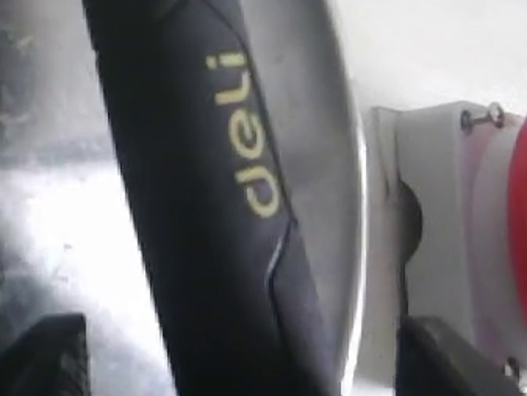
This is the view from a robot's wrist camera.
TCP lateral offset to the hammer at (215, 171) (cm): left: 0.5
